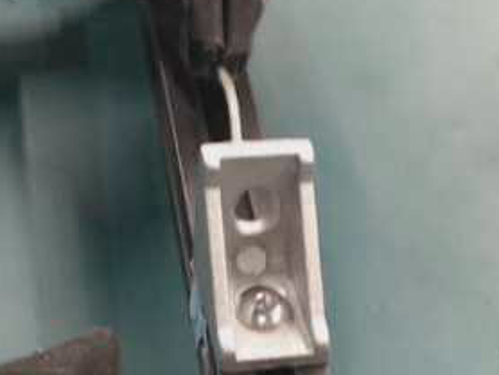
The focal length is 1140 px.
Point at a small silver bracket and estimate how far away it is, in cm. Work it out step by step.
Position in the image: (259, 248)
Edges: (249, 141), (268, 368)
Apparent size = √((268 − 249)² + (368 − 141)²) = 228 px
True size ≈ 3.8 cm
Depth = focal length × true size ÷ apparent size = 1140 × 3.8 ÷ 228 = 19.0 cm
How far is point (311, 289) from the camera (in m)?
0.193
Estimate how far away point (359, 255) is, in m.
0.266
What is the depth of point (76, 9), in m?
0.330
